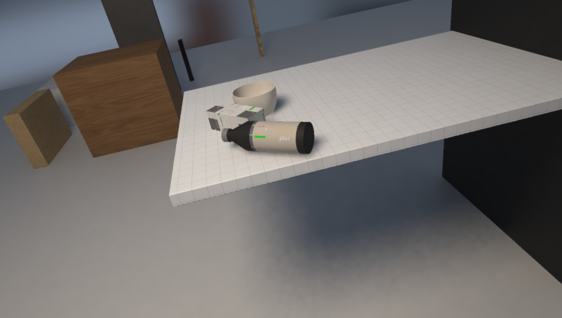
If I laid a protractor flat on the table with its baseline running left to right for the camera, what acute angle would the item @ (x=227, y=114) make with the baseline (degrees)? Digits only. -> 38
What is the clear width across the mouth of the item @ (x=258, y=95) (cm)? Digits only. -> 10.9
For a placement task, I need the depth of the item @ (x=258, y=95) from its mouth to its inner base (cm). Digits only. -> 5.7
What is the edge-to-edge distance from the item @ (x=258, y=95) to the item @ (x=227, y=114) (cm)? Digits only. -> 1.0
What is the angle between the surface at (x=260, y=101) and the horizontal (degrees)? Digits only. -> 86
